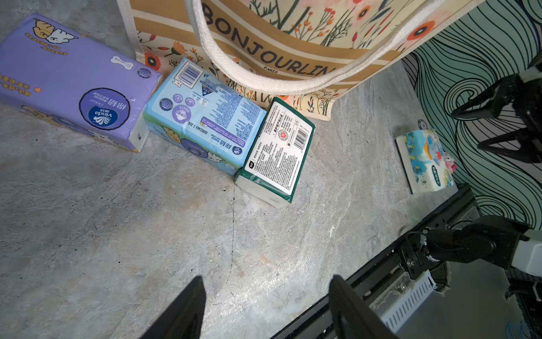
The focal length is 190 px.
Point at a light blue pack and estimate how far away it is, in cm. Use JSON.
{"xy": [196, 112], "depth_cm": 25.0}
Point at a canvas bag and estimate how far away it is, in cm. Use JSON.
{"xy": [290, 40], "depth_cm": 20.8}
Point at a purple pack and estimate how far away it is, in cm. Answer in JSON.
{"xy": [70, 81], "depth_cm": 20.6}
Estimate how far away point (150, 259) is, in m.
0.245
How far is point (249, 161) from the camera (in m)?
0.266
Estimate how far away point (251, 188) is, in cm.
28.7
